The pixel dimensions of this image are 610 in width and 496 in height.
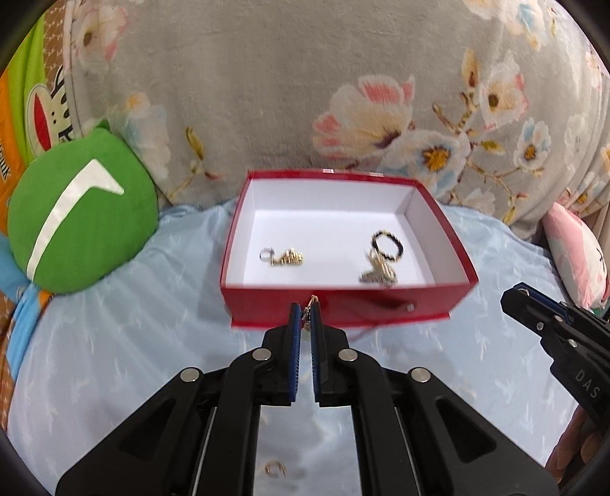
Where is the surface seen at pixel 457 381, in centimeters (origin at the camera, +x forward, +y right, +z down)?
(22.7, 20.5, 17.9)

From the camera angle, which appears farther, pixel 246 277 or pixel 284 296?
pixel 246 277

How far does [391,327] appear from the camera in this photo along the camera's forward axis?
0.30 metres

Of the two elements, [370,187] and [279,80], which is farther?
[370,187]

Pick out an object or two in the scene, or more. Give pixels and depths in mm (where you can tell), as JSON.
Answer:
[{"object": "pale blue sheet", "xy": [114, 343], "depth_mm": 229}, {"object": "small gold drop earring", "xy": [310, 307]}, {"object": "open red cardboard box", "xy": [442, 309], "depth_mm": 294}, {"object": "black bead bracelet", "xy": [387, 245]}]

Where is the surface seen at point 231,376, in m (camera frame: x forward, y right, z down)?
(0.066, -0.024, 0.042)

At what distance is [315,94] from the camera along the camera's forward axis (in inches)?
12.80

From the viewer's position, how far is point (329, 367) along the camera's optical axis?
7.6 centimetres

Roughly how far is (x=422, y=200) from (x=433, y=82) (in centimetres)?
22.9

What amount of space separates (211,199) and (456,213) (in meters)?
0.56

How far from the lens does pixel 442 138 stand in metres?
0.37

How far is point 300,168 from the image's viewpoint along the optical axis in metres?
0.45

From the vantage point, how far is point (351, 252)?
39.3cm

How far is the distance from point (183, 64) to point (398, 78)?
0.35m

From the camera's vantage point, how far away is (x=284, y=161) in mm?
434

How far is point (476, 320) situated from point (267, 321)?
33.9cm

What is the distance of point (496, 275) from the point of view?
384mm

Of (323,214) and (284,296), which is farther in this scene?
(323,214)
